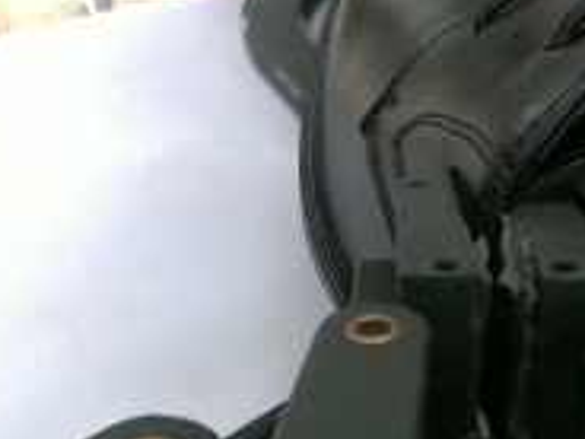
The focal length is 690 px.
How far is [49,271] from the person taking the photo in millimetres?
321

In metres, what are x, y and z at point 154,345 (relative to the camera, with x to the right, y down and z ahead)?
(-0.053, 0.050, 0.287)

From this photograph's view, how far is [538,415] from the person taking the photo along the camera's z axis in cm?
8.3

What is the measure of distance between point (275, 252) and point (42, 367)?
0.101 meters

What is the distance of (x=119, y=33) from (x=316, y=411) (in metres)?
0.446

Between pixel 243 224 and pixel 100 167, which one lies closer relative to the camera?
pixel 243 224

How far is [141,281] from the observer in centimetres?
31.2

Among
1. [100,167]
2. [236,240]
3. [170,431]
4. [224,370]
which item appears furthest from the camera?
[100,167]

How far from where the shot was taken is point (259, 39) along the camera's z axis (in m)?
0.434

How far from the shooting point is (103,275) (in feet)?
1.040

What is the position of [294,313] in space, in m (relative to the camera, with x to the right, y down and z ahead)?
(0.002, 0.039, 0.290)

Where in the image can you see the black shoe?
(516, 52)

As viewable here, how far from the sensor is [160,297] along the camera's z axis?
305 mm

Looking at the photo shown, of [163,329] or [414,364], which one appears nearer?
[414,364]

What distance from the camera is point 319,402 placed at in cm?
6.6

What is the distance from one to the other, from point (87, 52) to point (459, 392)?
417 mm

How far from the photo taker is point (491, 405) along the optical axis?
0.297 ft
